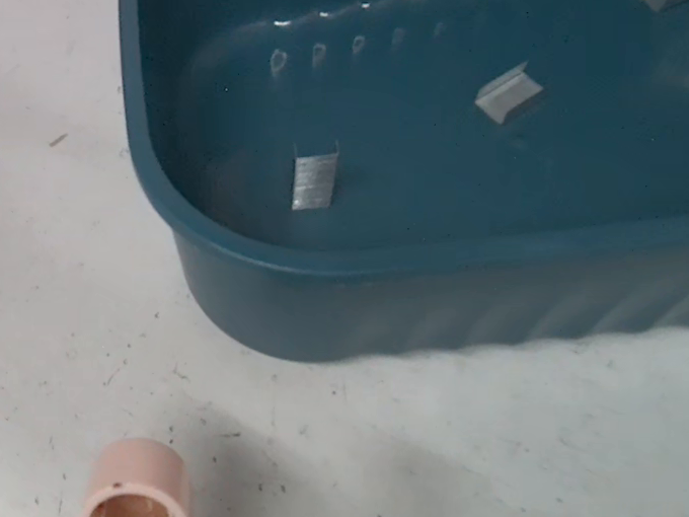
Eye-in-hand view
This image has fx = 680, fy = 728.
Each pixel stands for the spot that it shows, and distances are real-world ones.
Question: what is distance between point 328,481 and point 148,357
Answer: 6.5 cm

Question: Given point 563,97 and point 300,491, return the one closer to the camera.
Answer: Point 300,491

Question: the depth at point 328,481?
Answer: 19.6 cm

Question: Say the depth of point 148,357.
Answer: 21.0 cm

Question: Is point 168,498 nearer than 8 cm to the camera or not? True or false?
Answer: False

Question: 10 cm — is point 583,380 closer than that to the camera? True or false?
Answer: False

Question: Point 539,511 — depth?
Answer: 20.0 cm

